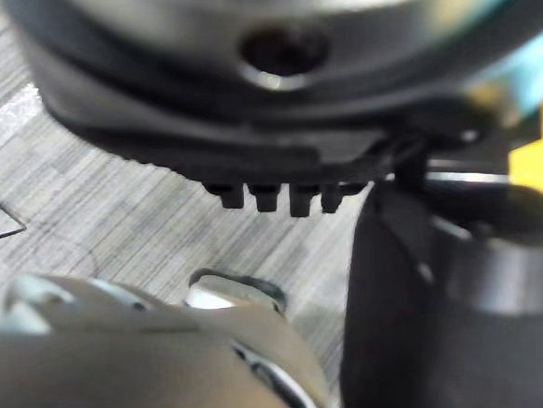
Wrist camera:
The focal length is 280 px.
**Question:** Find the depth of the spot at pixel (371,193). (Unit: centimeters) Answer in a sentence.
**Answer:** The camera is 6 cm from the spot at pixel (371,193).

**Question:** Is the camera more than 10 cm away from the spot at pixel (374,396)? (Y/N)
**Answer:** N

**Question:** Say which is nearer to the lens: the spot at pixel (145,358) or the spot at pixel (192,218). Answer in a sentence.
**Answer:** That would be the spot at pixel (145,358).

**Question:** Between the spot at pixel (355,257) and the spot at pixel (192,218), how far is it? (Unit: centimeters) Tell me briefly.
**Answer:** About 54 cm apart.

